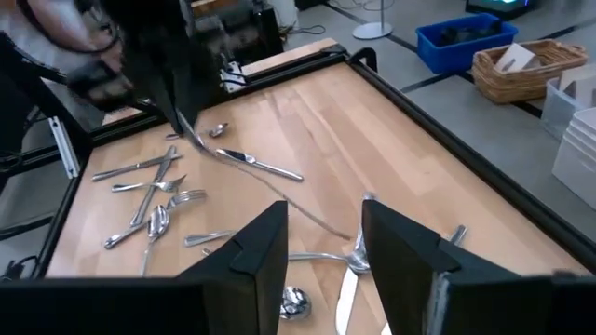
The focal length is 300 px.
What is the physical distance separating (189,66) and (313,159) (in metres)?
0.35

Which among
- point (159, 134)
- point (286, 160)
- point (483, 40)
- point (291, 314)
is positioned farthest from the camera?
point (483, 40)

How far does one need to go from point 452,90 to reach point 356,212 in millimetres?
2015

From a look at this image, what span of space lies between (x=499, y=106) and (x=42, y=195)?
3.18 m

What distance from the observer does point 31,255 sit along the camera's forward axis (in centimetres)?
53.6

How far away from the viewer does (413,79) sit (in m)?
2.35

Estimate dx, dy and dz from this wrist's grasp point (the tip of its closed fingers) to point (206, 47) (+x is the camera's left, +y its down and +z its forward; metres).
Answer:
(0.090, -0.122, 0.158)

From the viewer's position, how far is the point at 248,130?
0.70m

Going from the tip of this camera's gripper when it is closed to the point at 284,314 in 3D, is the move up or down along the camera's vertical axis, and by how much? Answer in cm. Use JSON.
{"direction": "down", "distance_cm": 16.0}

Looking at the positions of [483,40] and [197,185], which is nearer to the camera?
[197,185]

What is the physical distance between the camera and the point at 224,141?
68.1 cm

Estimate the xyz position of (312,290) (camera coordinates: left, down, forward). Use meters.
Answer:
(-0.020, 0.162, 0.391)

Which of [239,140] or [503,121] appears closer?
[239,140]

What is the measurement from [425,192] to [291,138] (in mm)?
288

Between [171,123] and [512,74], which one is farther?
[512,74]

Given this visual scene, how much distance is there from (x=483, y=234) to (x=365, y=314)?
7.50 inches

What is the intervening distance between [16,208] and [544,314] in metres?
2.92

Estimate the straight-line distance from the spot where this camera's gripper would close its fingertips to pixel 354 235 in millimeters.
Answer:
345

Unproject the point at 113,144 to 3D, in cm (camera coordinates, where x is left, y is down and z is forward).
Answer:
(47.7, -5.4, 78.4)

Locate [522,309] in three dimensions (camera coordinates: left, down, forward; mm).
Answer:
(-30, 19, 40)

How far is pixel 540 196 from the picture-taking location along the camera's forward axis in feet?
4.50

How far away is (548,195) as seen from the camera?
1366 millimetres

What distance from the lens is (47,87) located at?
2.282ft

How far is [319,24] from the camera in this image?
12.066ft

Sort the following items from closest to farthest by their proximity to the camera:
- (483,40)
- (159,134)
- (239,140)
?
(239,140)
(159,134)
(483,40)

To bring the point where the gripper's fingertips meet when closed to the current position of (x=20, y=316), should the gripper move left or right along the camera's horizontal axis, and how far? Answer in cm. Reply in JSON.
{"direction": "left", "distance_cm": 4.3}

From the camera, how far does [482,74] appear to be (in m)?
1.87
